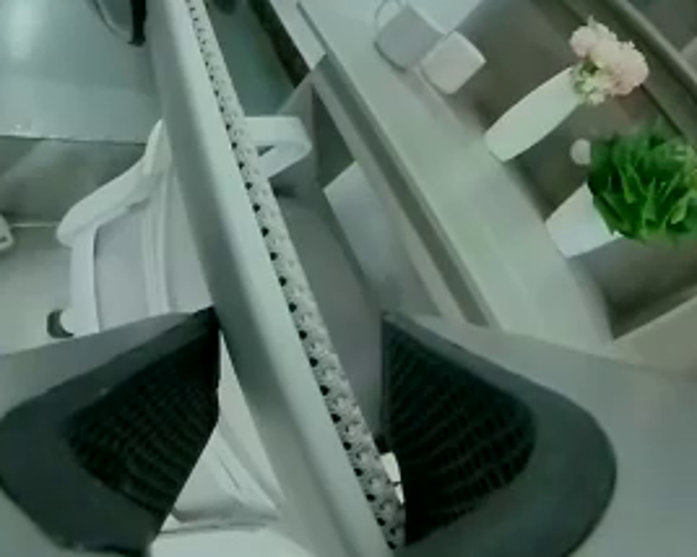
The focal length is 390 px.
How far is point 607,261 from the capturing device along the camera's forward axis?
2.266 ft

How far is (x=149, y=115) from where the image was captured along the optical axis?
724mm

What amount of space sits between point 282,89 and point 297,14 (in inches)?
10.57

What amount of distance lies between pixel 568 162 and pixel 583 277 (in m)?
0.22

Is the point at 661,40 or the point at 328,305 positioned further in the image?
the point at 328,305

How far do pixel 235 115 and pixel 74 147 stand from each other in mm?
707

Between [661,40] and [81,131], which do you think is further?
[81,131]

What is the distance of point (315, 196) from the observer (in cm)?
92.6

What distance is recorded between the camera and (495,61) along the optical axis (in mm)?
714

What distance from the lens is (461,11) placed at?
0.73 meters

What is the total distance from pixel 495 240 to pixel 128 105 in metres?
0.75

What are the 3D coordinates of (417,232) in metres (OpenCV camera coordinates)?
(0.086, -0.054, 0.492)

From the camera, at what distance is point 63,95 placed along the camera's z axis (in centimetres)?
59.5

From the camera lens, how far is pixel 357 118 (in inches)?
19.66

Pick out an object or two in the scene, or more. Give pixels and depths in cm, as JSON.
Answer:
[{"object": "backrest", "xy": [209, 121], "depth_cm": 10.7}]

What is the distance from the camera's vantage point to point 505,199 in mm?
591

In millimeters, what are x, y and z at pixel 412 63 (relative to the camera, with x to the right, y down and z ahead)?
(113, -338, 569)

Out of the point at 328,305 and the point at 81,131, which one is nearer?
the point at 81,131
